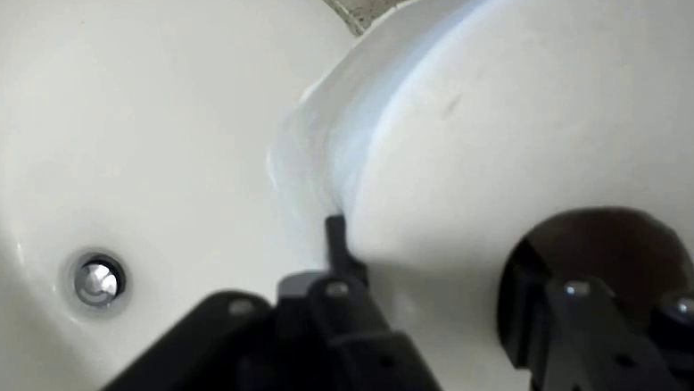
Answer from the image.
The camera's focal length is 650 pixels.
Input: Which has the lower depth value, the spot at (61, 316) or the spot at (681, 95)?
Output: spot at (681, 95)
Input: For this image, is the spot at (152, 326) less than 1000 mm away from the camera? Return a boolean.
Output: True
Input: What's the camera's distance to the spot at (667, 205) in millimeters? Roughly is fine. Number only.
Output: 148
